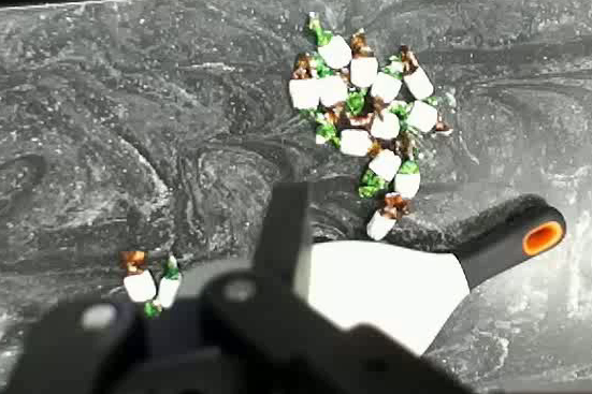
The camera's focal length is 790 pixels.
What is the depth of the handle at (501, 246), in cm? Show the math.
Actual size ≈ 9.4 cm
Edge pixels: (462, 266), (563, 216)
Size in pixels = √((563 − 462)² + (266 − 216)²) = 113 px
Distance from the camera = focal length × actual size ÷ size in pixels = 790 × 9.4 ÷ 113 = 65.7 cm
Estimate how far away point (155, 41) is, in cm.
56.7
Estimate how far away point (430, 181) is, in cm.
64.0
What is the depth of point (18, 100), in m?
0.55
